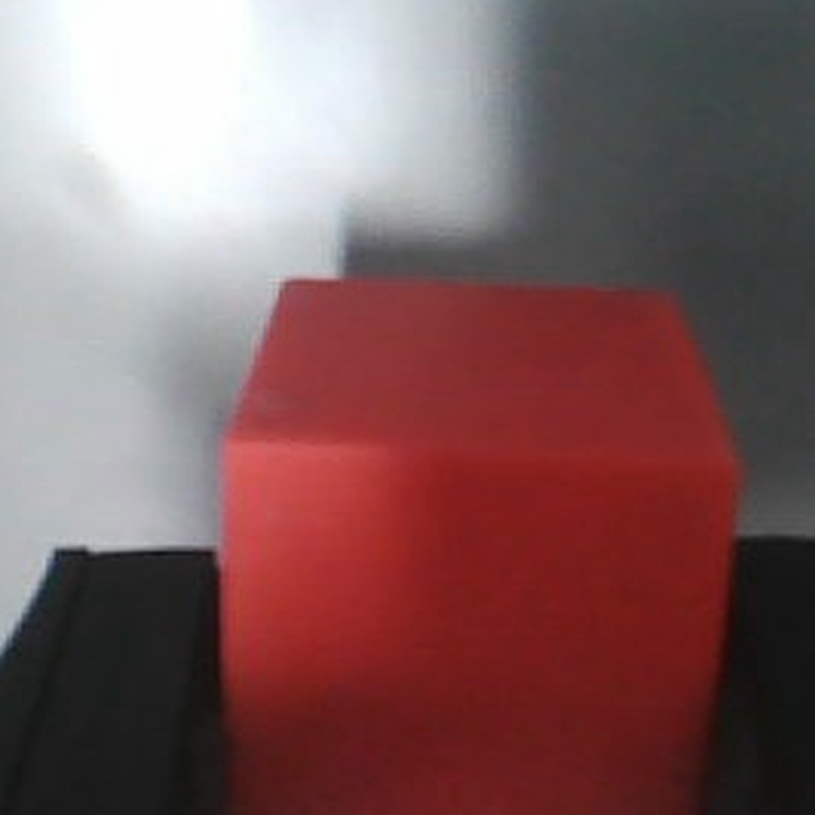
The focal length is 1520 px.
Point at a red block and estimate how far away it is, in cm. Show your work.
Pixel: (479, 476)
Opposite edges: (221, 571), (726, 587)
Apparent span = √((726 - 221)² + (587 - 571)²) = 505 px
True span ≈ 3.3 cm
Distance = focal length × true span / apparent span = 1520 × 3.3 / 505 = 9.9 cm
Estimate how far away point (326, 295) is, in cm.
12.4
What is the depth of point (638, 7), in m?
0.146
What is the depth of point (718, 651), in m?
0.102
